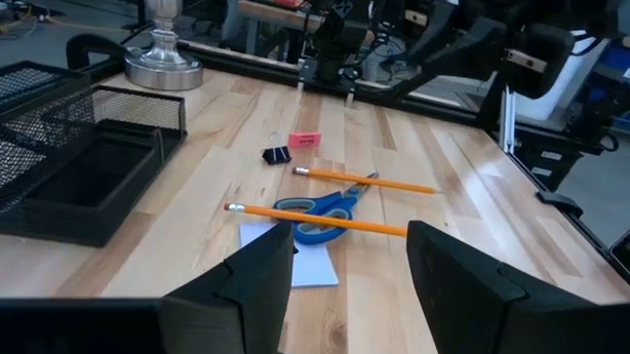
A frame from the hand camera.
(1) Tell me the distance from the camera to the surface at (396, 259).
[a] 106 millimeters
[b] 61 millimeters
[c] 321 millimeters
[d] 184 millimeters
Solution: c
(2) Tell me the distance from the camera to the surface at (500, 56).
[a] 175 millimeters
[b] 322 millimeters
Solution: b
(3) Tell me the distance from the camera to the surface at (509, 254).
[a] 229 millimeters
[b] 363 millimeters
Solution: b
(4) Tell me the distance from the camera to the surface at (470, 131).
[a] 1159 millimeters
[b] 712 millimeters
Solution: b
